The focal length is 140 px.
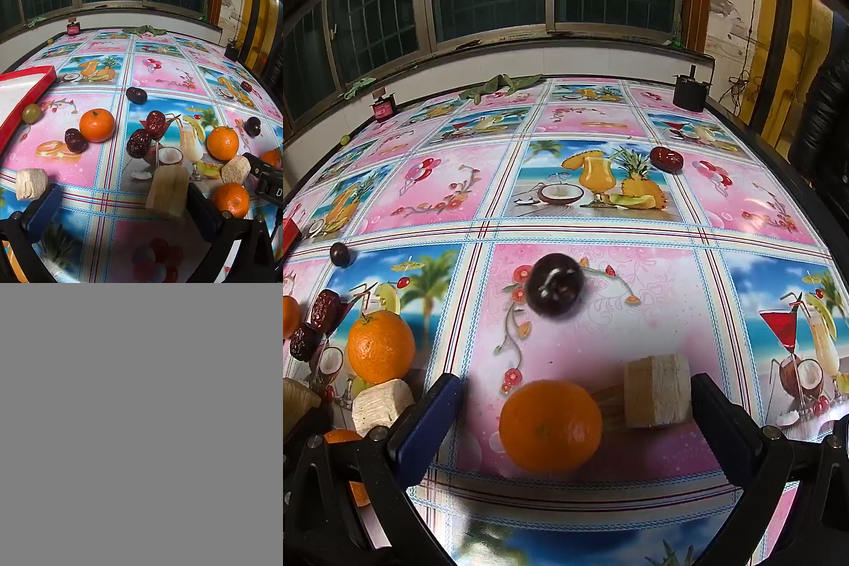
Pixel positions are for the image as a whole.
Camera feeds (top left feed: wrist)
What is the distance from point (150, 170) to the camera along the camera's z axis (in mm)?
124

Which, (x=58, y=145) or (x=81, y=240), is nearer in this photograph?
(x=81, y=240)

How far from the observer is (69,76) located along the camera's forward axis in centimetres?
20.9

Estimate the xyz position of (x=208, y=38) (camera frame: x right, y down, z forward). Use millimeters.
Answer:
(729, -1035, 1038)

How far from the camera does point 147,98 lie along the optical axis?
0.581ft

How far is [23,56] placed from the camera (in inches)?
12.24

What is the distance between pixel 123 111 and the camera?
0.540 ft

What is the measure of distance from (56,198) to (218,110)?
229 mm

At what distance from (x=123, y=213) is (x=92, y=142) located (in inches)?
2.89

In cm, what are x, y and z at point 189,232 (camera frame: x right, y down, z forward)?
(4.2, 7.4, 9.4)

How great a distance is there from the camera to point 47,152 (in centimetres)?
12.1

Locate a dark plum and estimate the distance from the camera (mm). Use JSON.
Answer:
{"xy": [136, 95], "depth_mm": 166}

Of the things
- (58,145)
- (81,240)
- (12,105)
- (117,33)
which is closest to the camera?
(81,240)

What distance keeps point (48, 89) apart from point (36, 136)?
0.328 feet

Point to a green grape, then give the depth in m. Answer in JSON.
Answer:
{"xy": [31, 113], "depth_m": 0.131}

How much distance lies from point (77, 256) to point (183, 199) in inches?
3.56

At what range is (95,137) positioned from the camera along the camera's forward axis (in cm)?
12.3

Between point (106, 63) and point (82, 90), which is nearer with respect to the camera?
point (82, 90)

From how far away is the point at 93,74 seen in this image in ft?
0.703
